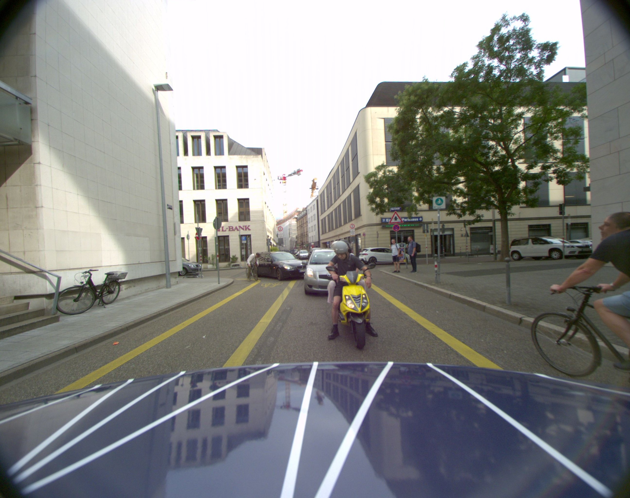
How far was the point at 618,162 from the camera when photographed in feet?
26.2

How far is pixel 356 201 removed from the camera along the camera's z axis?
3021 cm

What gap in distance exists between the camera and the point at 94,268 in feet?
21.0

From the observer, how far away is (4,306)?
187 inches

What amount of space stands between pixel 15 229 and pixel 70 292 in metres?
1.77

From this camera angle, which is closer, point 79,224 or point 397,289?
point 79,224

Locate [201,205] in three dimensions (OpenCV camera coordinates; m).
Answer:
(-12.83, -5.12, 24.75)

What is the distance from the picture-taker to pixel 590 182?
28.8ft

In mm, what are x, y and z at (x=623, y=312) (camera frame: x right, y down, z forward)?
(2471, 487, 1779)

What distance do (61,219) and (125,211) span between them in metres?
2.15

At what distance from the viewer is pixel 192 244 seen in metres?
24.3

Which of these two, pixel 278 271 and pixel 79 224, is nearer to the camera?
pixel 79 224

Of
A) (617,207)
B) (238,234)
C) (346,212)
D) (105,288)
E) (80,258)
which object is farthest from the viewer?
(346,212)

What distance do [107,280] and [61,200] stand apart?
233 centimetres

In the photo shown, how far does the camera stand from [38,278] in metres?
4.92

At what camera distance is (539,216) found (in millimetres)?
27300

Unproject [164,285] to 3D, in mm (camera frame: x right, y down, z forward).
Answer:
(-6740, 1501, 9817)

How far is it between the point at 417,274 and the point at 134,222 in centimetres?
1237

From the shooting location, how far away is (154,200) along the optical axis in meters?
9.24

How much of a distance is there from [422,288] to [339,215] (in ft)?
116

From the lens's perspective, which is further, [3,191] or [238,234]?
[238,234]

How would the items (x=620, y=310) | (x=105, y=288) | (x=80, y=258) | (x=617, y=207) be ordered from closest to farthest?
(x=620, y=310) < (x=80, y=258) < (x=105, y=288) < (x=617, y=207)

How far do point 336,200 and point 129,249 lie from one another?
127ft
